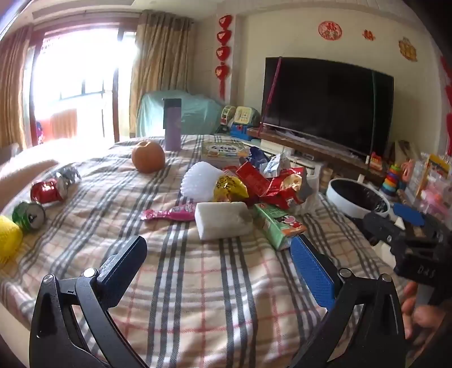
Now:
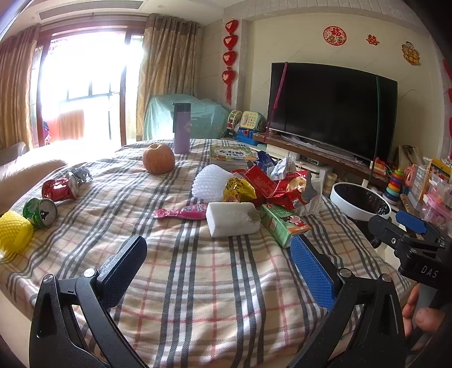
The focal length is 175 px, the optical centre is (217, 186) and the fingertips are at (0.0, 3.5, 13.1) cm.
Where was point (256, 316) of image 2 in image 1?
[247, 326]
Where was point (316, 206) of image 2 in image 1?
[312, 205]
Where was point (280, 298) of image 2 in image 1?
[273, 306]
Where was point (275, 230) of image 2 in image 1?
[269, 231]
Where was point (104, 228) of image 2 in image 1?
[91, 231]
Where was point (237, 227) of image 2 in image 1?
[228, 229]
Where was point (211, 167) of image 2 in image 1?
[200, 165]
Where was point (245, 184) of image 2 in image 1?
[236, 182]
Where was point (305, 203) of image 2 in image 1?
[301, 202]
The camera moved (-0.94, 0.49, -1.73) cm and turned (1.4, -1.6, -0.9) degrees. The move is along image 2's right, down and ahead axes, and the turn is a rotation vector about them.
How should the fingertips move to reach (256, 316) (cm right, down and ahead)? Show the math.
In image 1: (247, 326)
Lens distortion: too large to triangulate
Depth by eye ~ 13.7 cm
Right of the camera ~ 3.9 cm
Down from the camera ~ 13.1 cm
From the fingertips = (right, down, depth) - fingertips = (3.9, 13.1, 13.7) - (0.0, 3.5, 13.1) = (3.9, 9.6, 0.6) cm
Between the fingers? no
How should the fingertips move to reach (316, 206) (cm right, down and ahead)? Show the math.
In image 1: (312, 205)
Lens distortion: too large to triangulate
Depth by eye ~ 31.0 cm
Right of the camera ~ 19.9 cm
Down from the camera ~ 4.1 cm
From the fingertips = (right, down, depth) - fingertips = (19.9, 4.1, 31.0) - (0.0, 3.5, 13.1) = (19.9, 0.6, 17.9) cm
Between the fingers? no
